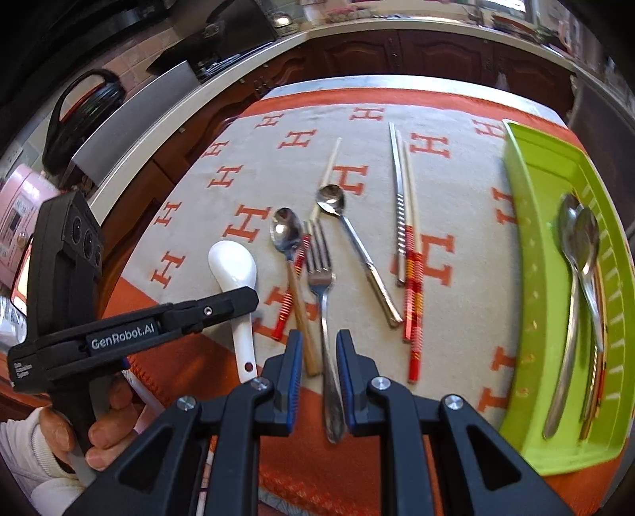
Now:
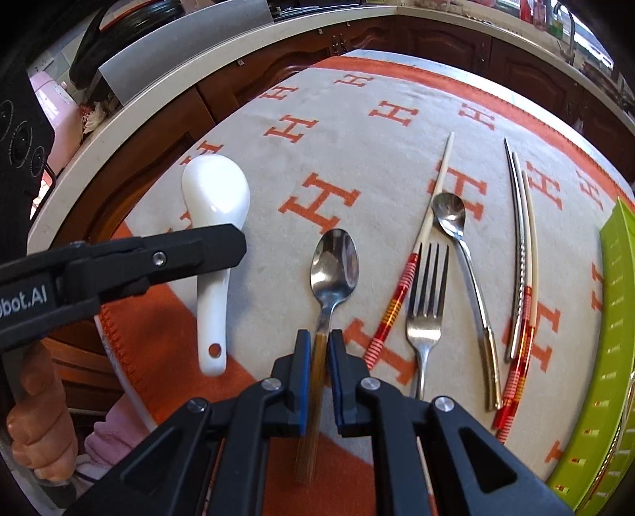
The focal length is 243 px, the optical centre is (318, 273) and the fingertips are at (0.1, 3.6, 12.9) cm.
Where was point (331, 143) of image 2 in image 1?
[252, 179]
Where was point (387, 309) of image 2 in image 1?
[293, 274]
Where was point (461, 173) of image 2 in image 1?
[345, 166]
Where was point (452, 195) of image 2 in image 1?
[330, 186]
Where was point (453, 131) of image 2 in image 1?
[341, 136]
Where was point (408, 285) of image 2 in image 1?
[304, 255]
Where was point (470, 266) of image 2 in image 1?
[350, 229]
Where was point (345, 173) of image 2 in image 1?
[261, 198]
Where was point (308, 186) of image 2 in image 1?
[239, 214]
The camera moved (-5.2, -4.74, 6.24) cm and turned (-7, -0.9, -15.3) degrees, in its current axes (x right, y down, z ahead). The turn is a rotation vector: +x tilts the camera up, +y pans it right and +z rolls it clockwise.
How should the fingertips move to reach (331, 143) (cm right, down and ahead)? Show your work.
Match in image 1: (252, 179)
Lens distortion: too large to triangulate
Estimated depth: about 19.9 cm
Right of the camera: about 1.2 cm
Down from the camera: about -11.9 cm
Offset = (right, down, depth) - fingertips = (1.2, -11.9, 19.9) - (0.1, 3.6, 12.9) = (1.1, -15.5, 7.0) cm
If I closed now, would that point be between the fingertips? no
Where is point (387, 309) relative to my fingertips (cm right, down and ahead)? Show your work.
Match in image 1: (293, 274)
Lens distortion: small
Corrected for the turn = (293, 274) rotated by (7, 0.9, 15.3) degrees = (301, 238)
Disparity in x = 301 - 387 = -86 px
Pixels from centre = 301 - 318 = -17 px
Depth = (focal length * move right - pixels from centre * move ahead) / disparity = (243 * (-5.2) - (-17) * 6.24) / (-86) = (-1263.6 - (-106.08)) / (-86) = -1157.52 / (-86) = 13.5 cm
Right of the camera: about 4.0 cm
Down from the camera: about 2.1 cm
Offset = (right, down, depth) - fingertips = (4.0, 2.1, 13.5) - (0.1, 3.6, 12.9) = (3.9, -1.5, 0.6) cm
If I closed now, would that point be between the fingertips? maybe
